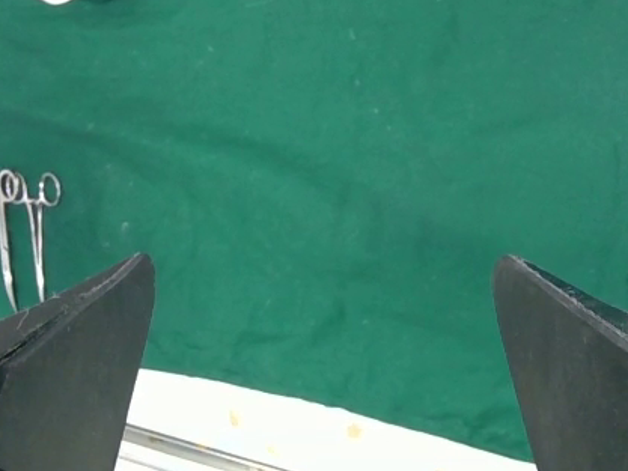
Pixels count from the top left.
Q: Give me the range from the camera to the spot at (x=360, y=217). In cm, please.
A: 39.7
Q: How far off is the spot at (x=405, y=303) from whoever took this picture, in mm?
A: 396
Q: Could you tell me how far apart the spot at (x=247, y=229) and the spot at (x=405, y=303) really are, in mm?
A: 126
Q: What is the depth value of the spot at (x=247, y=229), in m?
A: 0.435
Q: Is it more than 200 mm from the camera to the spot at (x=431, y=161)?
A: Yes
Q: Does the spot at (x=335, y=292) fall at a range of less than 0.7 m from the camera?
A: Yes
